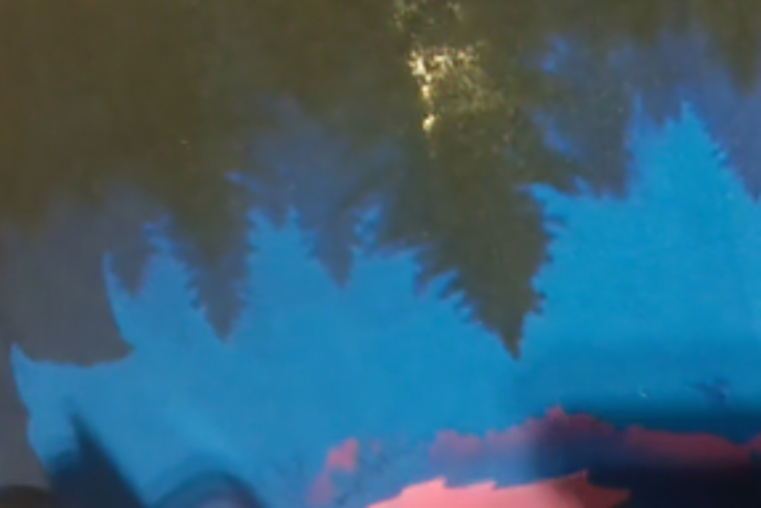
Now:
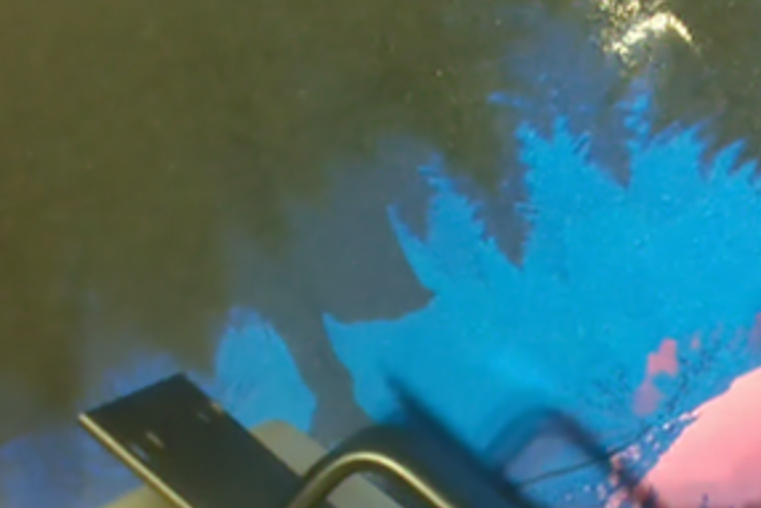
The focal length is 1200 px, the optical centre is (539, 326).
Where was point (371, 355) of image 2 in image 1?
[55, 394]
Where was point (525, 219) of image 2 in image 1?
[239, 297]
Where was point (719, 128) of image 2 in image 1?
[438, 255]
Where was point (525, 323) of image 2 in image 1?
[218, 395]
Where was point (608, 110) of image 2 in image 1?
[340, 214]
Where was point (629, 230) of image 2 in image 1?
[336, 329]
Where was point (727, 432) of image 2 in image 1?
out of view
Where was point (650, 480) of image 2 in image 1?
out of view
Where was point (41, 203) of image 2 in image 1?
out of view
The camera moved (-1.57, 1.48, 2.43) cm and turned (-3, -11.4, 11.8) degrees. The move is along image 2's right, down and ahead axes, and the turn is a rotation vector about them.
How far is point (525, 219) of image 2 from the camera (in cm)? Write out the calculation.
Same point in image 1: (239, 297)
Lens distortion: small
With the camera's turn undone = (239, 297) rotated by (3, 11.4, -11.8) degrees = (476, 272)
Disparity in y = 272 - 219 = 53 px
Pixels from centre = 272 - 326 = -54 px
Depth = (focal length · move down - pixels from centre · move ahead) / disparity = (1200 · 1.48 - (-54) · 2.43) / 53 = (1776 - (-131.22)) / 53 = 1907.22 / 53 = 36.0 cm
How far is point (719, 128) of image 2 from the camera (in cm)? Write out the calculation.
Same point in image 1: (438, 255)
Lens distortion: small
With the camera's turn undone = (438, 255) rotated by (3, 11.4, -11.8) degrees = (657, 189)
Disparity in x = 657 - 719 = -62 px
Pixels from centre = 657 - 539 = 118 px
Depth = (focal length · move right - pixels from centre · move ahead) / disparity = (1200 · (-1.57) - 118 · 2.43) / (-62) = (-1884 - 286.74) / (-62) = -2170.74 / (-62) = 35.0 cm
